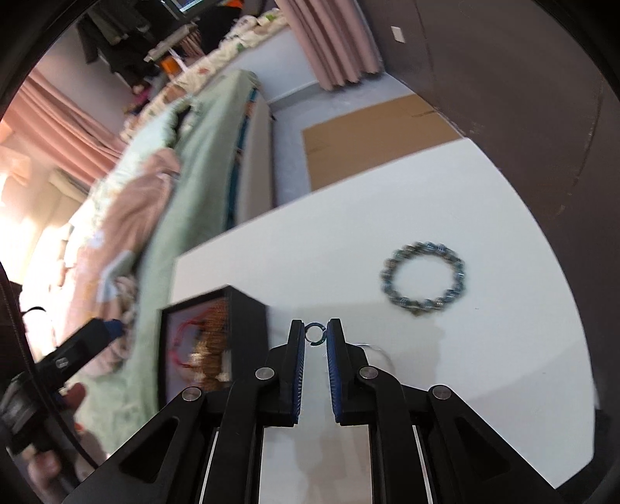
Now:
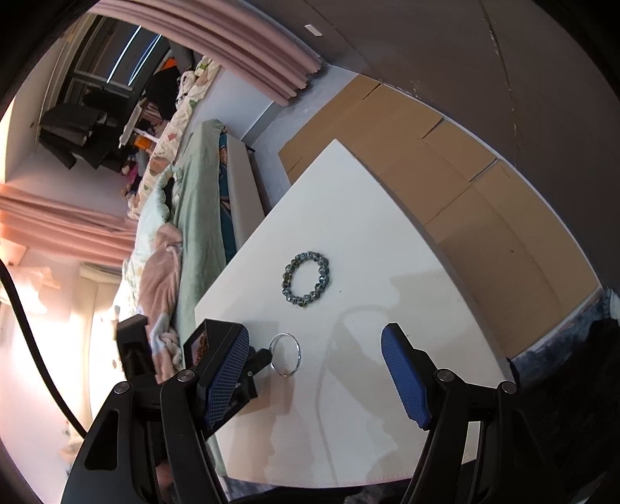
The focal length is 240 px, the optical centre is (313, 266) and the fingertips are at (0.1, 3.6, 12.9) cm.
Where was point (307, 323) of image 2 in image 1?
[418, 338]
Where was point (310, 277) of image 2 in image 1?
[432, 277]
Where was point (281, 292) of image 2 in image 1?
[380, 284]
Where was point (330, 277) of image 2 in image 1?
[464, 287]
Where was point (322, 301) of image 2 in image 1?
[447, 314]
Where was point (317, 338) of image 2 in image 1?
[436, 362]
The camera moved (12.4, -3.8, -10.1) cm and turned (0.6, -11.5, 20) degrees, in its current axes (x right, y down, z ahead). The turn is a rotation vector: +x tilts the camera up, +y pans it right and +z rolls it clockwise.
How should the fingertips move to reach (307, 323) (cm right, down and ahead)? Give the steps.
Match in image 1: (418, 338)
Lens distortion: noticeable, but triangulation still works here
Without the rotation = (418, 338) rotated by (-0.6, 11.5, -20) degrees = (504, 296)
Disparity in x = 504 - 307 = 197 px
Pixels from centre = 504 - 313 = 191 px
Depth = (focal length · move right - pixels from centre · move ahead) / disparity = (240 · 12.4 - 191 · (-10.1)) / 197 = (2976 - (-1929.1)) / 197 = 4905.1 / 197 = 24.9 cm
Right of the camera = (x - centre x) · depth / focal length = (307 - 313) · 24.9 / 240 = -0.6 cm
Down from the camera = (y - centre y) · depth / focal length = (323 - 266) · 24.9 / 240 = 5.9 cm
Offset = (right, down, depth) - fingertips = (-0.6, 5.9, 24.9) - (0.1, 3.6, 12.9) = (-0.7, 2.3, 12.0) cm
If I closed now, would that point be between the fingertips? no
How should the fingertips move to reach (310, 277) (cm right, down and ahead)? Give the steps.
Match in image 1: (432, 277)
Lens distortion: small
Without the rotation = (432, 277) rotated by (-0.6, 11.5, -20) degrees = (495, 225)
Disparity in x = 495 - 310 = 185 px
Pixels from centre = 495 - 313 = 182 px
Depth = (focal length · move right - pixels from centre · move ahead) / disparity = (240 · 12.4 - 182 · (-10.1)) / 185 = (2976 - (-1838.2)) / 185 = 4814.2 / 185 = 26.0 cm
Right of the camera = (x - centre x) · depth / focal length = (310 - 313) · 26.0 / 240 = -0.3 cm
Down from the camera = (y - centre y) · depth / focal length = (277 - 266) · 26.0 / 240 = 1.2 cm
Offset = (right, down, depth) - fingertips = (-0.3, 1.2, 26.0) - (0.1, 3.6, 12.9) = (-0.4, -2.4, 13.1) cm
If I closed now, would that point be between the fingertips? no
